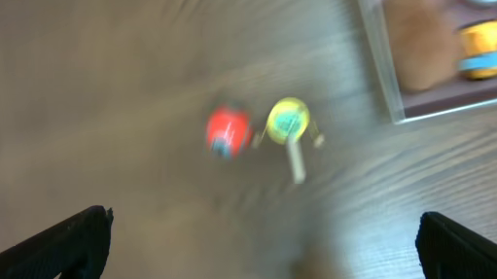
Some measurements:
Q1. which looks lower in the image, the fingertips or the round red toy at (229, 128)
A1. the fingertips

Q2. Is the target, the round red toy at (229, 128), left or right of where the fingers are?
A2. left

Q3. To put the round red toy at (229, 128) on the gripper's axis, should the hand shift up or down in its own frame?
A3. down

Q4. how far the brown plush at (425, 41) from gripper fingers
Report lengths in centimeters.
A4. 27.3 cm

